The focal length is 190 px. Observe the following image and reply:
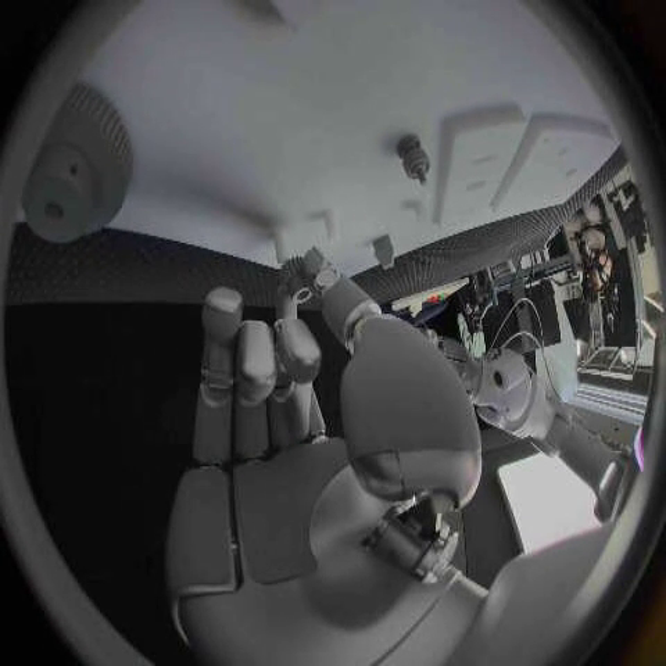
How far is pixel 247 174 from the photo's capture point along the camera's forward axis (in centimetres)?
7.5

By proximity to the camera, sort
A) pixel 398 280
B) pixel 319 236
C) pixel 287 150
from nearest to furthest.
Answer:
pixel 287 150
pixel 319 236
pixel 398 280

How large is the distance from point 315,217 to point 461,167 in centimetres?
10.5

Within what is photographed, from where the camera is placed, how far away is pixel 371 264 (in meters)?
0.248

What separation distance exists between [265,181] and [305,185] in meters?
0.024

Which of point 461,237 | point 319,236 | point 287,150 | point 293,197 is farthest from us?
point 461,237

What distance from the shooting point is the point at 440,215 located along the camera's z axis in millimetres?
142

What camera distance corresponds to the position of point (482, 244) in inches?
10.09

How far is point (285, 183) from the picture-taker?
0.090m

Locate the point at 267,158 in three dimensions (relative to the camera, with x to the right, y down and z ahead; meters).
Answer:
(-0.029, -0.067, 0.071)

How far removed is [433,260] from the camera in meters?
0.298

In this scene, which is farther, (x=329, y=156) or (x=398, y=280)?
(x=398, y=280)

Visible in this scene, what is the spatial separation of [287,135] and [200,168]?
0.042 meters

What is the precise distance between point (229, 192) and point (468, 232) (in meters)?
0.286

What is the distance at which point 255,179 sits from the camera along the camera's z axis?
0.081m

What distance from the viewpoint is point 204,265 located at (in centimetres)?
14.3

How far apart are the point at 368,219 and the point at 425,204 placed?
52 mm

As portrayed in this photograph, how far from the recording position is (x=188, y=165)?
2.22 inches

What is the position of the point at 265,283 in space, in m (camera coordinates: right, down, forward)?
(-0.081, -0.051, 0.231)

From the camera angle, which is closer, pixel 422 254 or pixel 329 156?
pixel 329 156

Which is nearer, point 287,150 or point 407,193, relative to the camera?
point 287,150

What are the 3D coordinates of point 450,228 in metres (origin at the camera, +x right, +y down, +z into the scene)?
(0.144, -0.099, 0.178)

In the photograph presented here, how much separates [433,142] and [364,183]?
0.048 m
